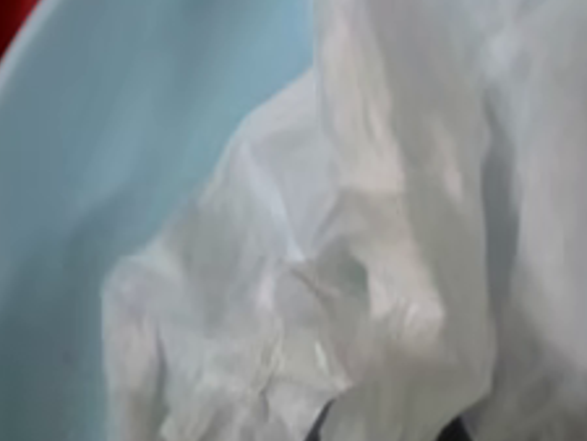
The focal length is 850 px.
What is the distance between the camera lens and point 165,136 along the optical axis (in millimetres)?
97

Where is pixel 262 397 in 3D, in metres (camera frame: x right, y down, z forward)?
(-0.003, 0.019, 0.094)

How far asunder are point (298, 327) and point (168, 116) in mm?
28

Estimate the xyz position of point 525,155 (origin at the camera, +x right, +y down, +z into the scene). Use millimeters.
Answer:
(26, -7, 91)

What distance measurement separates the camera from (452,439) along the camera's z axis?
0.265ft

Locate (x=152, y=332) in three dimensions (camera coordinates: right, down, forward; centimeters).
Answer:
(-1.5, 1.2, 9.5)

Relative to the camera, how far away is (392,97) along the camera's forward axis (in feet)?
0.30

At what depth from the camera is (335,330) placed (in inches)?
3.63

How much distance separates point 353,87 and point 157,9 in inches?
0.93

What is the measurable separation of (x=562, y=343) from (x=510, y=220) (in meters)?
0.01

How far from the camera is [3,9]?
0.10 metres

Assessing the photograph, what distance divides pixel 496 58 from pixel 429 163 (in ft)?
0.05

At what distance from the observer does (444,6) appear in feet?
0.30

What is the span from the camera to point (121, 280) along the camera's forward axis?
9.7 centimetres

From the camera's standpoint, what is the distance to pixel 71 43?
94 millimetres

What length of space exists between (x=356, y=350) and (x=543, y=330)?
0.02 meters

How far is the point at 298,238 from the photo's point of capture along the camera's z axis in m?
0.09

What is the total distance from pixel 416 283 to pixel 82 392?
0.127ft
